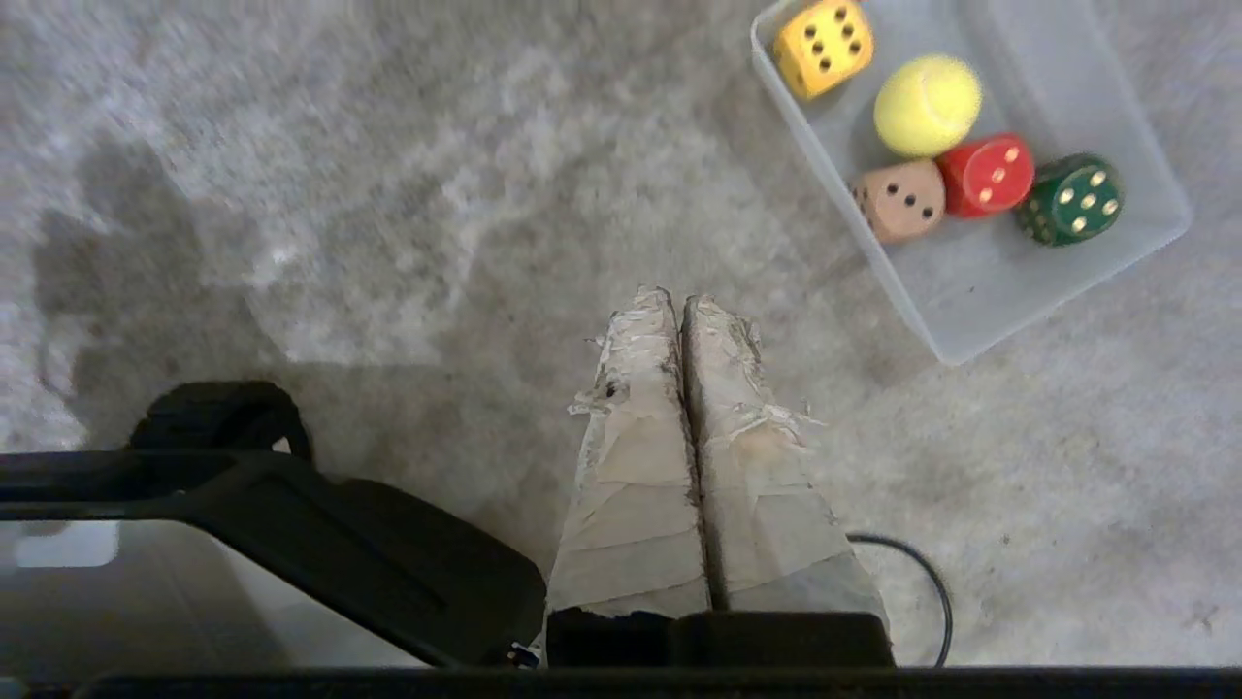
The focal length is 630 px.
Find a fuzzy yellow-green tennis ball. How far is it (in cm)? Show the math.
Location: (929, 100)
Edges: (894, 73), (961, 139)
Apparent span = √((961 - 894)² + (139 - 73)²) = 94 px
True span ≈ 6.2 cm
Depth = focal length × true span / apparent span = 630 × 6.2 / 94 = 41.6 cm
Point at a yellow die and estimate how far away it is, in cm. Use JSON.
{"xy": [826, 42], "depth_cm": 40.0}
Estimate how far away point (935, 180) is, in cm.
42.0
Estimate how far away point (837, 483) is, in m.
0.532
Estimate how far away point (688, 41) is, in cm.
45.3
